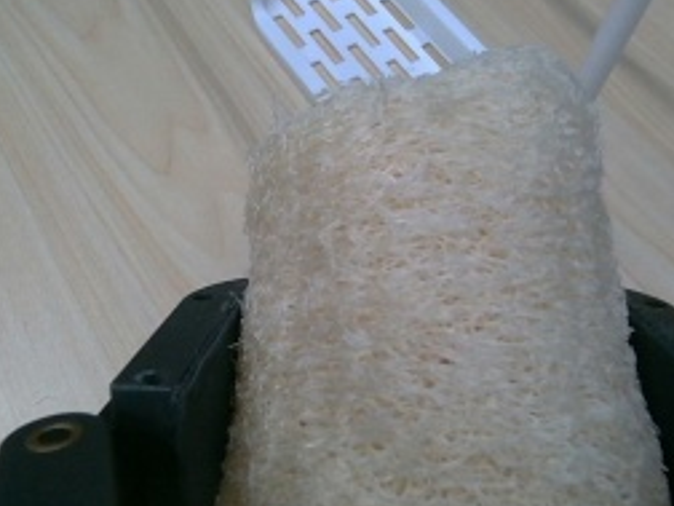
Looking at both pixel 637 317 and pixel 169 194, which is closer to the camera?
pixel 637 317

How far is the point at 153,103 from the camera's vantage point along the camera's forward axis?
0.788 ft

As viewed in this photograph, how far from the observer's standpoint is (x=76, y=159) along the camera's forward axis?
228 millimetres

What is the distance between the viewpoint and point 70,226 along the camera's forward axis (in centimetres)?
21.5

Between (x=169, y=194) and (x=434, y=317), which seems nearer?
(x=434, y=317)

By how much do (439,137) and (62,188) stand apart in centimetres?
18.4

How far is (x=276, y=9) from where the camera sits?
0.863ft

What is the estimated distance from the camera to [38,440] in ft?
0.214

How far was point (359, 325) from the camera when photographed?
7.2cm

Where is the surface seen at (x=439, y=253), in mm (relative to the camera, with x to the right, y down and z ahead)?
(13, 0, 74)

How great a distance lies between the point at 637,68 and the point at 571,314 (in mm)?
222

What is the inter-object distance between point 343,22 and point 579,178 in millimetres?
202

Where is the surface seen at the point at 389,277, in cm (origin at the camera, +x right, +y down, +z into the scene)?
(0.7, 0.3, 7.3)

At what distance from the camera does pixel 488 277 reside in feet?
0.236

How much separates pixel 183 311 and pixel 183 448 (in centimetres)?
2.4

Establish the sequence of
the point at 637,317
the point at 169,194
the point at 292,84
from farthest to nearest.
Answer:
the point at 292,84 → the point at 169,194 → the point at 637,317

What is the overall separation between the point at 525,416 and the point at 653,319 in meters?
0.031

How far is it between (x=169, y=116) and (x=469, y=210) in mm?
188

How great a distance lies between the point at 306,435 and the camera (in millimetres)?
69

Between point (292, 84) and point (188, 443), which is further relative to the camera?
point (292, 84)

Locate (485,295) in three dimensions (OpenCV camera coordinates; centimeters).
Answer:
(1.8, 0.5, 7.1)

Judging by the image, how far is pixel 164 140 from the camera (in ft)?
0.760

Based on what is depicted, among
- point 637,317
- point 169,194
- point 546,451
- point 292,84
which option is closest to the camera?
point 546,451
